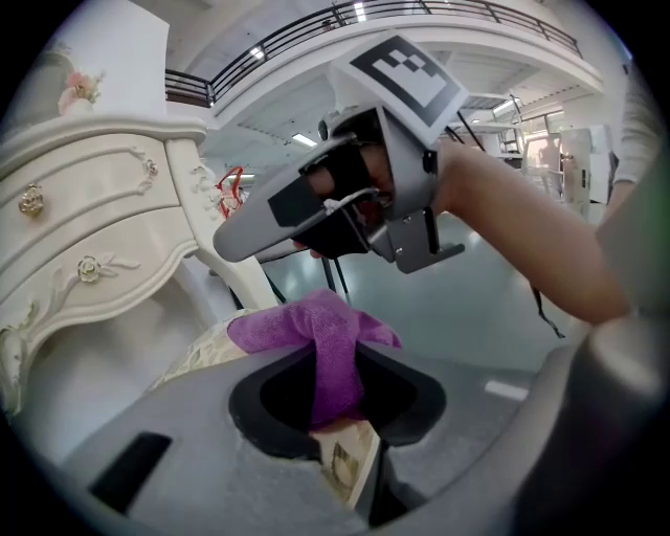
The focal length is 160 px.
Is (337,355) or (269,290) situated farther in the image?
(269,290)

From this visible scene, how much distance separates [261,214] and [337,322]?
0.271 feet

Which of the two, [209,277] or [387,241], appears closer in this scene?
[387,241]

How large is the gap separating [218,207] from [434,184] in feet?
1.08

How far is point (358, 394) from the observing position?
0.209ft

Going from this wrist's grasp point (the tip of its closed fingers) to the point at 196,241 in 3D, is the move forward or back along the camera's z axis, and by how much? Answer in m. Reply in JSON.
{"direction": "forward", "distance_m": 0.101}

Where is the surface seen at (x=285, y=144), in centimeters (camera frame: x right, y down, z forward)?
(-132.7, -322.8, 354.1)

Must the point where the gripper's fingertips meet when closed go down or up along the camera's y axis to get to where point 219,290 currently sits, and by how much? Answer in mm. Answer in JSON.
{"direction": "down", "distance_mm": 56}

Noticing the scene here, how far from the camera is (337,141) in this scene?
8.2 cm

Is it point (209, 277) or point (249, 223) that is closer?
point (249, 223)

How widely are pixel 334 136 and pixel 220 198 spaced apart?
268 mm

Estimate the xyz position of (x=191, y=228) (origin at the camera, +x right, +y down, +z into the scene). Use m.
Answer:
(-0.235, -0.060, 0.202)

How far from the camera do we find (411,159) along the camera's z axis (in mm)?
77

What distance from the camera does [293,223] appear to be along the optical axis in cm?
9.8

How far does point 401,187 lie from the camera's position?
0.268ft

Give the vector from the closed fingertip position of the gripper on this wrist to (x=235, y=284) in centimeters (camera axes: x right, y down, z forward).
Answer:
(-19.9, -1.7, 16.3)

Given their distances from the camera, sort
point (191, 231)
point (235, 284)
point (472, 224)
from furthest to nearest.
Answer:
point (235, 284)
point (191, 231)
point (472, 224)

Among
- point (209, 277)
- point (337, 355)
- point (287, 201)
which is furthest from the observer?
point (209, 277)

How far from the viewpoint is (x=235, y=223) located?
99 mm

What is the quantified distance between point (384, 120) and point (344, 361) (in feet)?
0.41

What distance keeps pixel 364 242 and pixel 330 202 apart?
67mm

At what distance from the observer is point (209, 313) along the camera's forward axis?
49.5cm

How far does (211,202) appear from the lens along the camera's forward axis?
0.752 feet

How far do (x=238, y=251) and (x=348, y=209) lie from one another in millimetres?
100

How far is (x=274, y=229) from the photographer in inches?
3.89

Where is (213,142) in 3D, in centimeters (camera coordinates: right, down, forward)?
(-243.0, -244.7, 220.6)

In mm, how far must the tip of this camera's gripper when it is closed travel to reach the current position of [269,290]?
262
